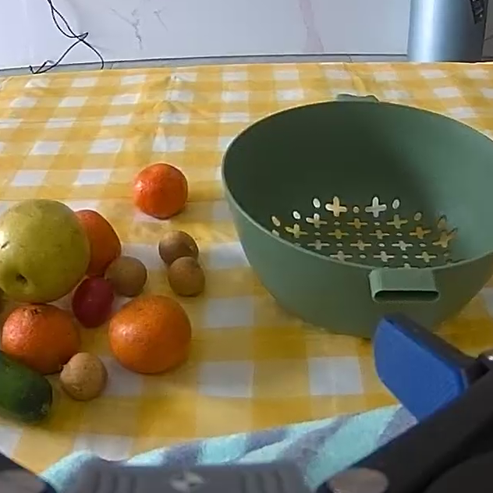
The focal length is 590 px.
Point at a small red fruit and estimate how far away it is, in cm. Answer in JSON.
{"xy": [90, 301], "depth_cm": 35.7}
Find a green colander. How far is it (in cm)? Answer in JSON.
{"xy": [368, 210], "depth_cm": 44.5}
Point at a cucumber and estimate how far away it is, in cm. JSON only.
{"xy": [17, 393], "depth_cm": 28.6}
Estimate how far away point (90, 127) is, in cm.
61.4
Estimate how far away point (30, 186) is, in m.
0.519
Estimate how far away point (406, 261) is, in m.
0.395
